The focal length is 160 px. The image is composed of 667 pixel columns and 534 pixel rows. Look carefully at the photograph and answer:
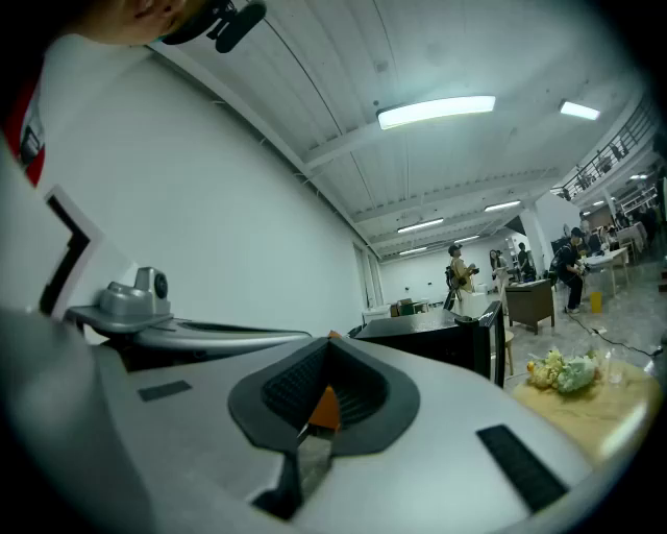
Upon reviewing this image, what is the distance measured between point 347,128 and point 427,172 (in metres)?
1.568

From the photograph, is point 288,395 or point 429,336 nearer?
point 288,395

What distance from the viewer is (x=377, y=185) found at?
2444 millimetres

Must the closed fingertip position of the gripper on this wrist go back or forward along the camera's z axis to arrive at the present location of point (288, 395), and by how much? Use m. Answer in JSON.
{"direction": "back", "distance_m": 0.039}

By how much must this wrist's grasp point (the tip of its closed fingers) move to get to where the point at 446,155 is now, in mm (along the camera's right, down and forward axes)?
(1693, -1638, 1641)

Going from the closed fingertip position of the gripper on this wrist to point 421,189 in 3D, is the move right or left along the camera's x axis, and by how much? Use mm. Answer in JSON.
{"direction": "right", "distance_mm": 1701}

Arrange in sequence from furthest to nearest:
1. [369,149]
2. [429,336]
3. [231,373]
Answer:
[369,149], [429,336], [231,373]

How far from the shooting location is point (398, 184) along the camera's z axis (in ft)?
7.989

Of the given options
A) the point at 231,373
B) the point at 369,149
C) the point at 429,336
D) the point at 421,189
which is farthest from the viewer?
the point at 421,189

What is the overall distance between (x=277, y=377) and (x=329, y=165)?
2338mm

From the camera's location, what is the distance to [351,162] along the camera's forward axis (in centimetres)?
192.0

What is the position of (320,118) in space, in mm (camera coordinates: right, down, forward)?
(-120, -1497, 1282)

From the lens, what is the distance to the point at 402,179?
2.327 metres

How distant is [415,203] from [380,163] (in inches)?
52.79

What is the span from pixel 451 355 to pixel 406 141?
88.51 inches

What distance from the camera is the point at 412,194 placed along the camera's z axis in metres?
2.755

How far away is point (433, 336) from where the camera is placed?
39.8 cm

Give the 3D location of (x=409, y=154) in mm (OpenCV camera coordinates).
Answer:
(1061, -1498, 1794)

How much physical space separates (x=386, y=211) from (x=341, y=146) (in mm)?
1950

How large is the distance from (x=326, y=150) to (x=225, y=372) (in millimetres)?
1961

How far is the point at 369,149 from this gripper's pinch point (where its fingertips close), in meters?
2.255

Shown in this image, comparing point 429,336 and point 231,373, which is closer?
point 231,373

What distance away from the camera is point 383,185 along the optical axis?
245.8cm

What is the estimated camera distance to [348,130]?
145.5 cm

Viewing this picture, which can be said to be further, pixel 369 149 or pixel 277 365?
pixel 369 149

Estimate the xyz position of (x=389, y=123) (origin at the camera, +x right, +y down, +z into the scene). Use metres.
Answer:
(0.491, -1.202, 1.045)

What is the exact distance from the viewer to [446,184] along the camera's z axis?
241.3 centimetres
